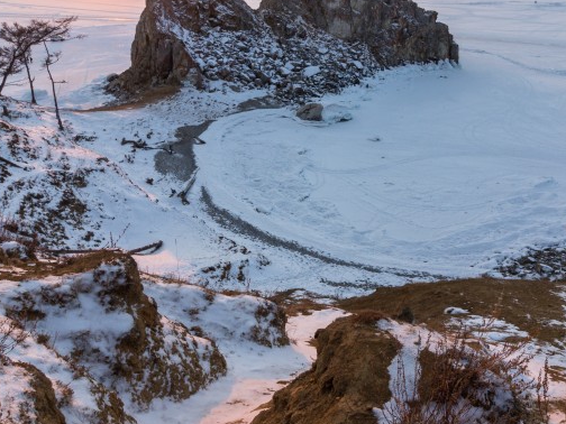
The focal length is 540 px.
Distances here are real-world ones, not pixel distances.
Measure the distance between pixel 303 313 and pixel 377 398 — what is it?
798 centimetres

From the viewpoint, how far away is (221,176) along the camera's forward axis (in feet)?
91.2

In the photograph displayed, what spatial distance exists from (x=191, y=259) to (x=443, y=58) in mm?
42565

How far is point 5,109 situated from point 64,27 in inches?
298

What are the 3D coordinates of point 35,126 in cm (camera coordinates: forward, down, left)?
(2807, -427, 1222)

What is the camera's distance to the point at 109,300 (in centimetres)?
754

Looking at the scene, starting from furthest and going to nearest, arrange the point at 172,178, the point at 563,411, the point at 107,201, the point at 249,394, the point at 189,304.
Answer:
the point at 172,178
the point at 107,201
the point at 189,304
the point at 249,394
the point at 563,411

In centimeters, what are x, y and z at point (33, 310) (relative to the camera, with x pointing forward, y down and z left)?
(719, 125, 315)

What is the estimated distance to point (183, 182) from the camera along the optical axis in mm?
26849

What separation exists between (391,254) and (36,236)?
12.3 metres

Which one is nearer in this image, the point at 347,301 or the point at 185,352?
the point at 185,352

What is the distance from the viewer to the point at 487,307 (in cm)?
1303

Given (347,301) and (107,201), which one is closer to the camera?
(347,301)

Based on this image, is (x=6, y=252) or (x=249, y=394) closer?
(x=249, y=394)

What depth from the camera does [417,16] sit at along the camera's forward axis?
55312 millimetres

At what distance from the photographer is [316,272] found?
19.0m

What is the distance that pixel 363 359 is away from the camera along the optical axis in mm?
5471

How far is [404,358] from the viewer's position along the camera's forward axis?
5436mm

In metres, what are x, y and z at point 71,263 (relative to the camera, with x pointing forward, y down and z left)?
(8.77, 0.80, 3.27)

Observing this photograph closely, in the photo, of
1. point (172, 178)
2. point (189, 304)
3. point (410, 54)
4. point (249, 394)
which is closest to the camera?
point (249, 394)

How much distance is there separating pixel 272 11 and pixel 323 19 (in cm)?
614

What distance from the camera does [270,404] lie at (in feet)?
22.0

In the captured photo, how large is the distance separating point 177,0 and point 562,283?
137 feet
